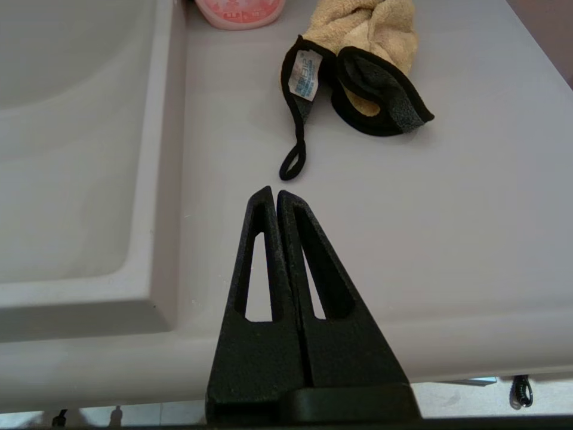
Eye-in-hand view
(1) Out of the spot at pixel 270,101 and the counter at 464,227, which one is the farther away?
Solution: spot at pixel 270,101
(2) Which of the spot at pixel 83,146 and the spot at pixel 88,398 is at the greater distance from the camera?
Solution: spot at pixel 83,146
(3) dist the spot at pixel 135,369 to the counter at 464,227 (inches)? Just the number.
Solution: 10.3
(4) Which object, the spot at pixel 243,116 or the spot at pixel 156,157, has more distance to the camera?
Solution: spot at pixel 243,116
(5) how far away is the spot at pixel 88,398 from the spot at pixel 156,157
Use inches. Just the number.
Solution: 6.6
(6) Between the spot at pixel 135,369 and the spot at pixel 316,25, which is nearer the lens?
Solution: spot at pixel 135,369
